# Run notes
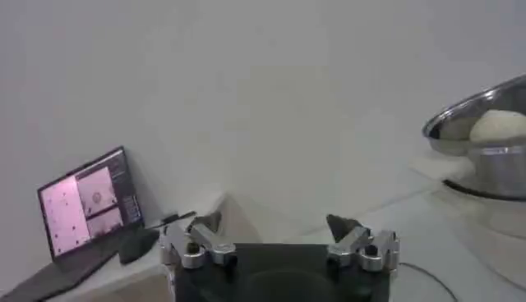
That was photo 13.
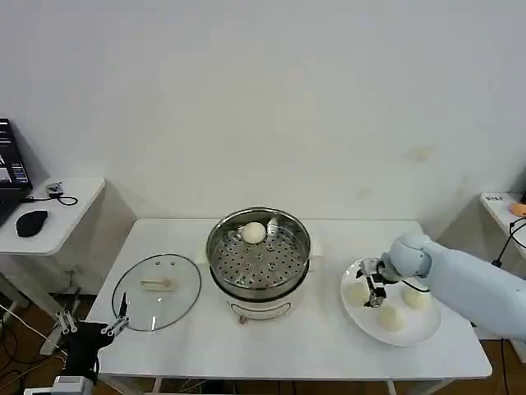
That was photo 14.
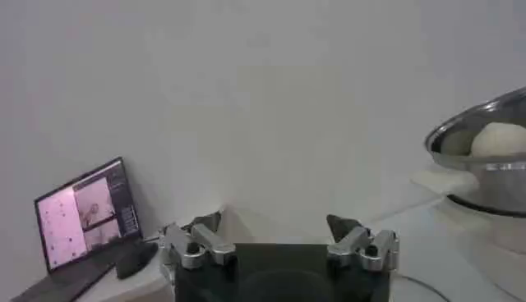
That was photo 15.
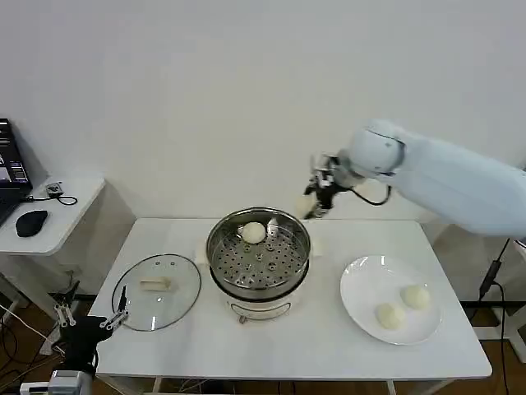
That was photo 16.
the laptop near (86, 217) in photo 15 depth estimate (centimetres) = 81.0
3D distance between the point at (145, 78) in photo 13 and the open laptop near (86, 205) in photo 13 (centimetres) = 43.2
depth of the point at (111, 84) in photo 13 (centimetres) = 78.7
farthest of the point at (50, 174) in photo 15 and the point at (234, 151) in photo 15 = point at (50, 174) in photo 15
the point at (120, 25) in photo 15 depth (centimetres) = 74.3
